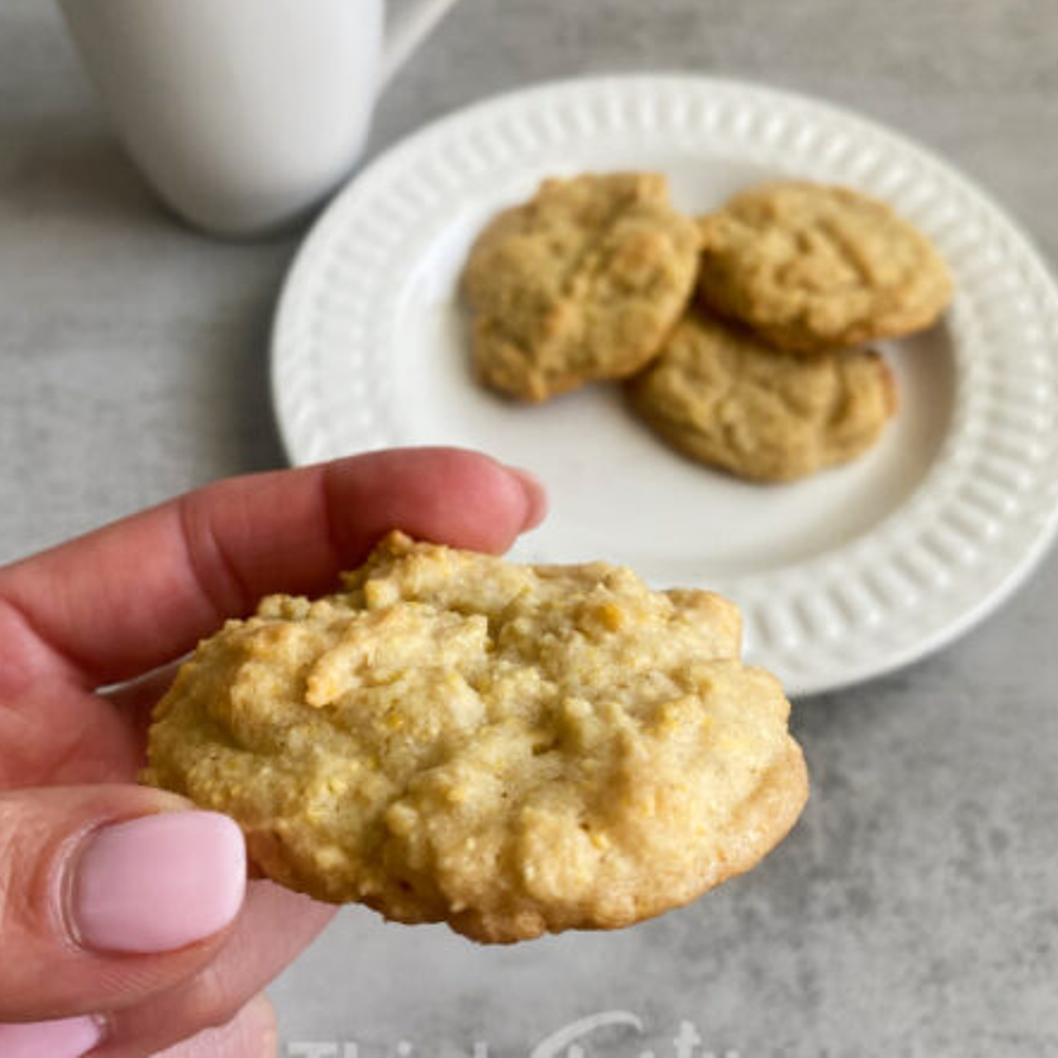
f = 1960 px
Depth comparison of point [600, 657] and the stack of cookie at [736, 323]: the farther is the stack of cookie at [736, 323].
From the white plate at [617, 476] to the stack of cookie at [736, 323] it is 0.050 m.
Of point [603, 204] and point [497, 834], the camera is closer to point [497, 834].
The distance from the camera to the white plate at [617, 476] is 0.449 m.
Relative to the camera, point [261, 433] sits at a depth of 0.463 m.
